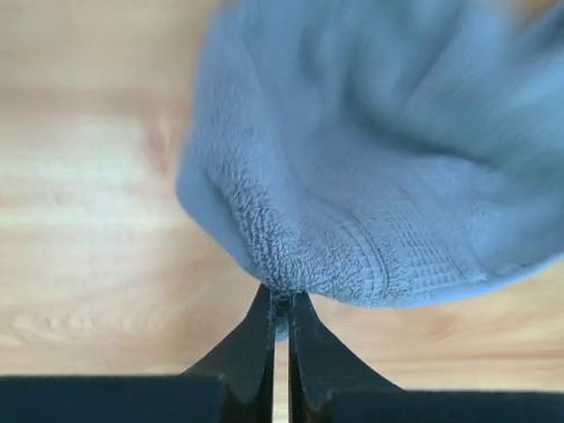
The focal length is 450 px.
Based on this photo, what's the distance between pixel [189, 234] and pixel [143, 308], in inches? 2.3
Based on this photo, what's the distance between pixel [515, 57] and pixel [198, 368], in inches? 12.4
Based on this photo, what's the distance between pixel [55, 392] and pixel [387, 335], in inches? 13.2
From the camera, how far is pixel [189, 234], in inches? 11.6
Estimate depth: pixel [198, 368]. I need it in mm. 79
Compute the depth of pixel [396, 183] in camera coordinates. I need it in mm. 296
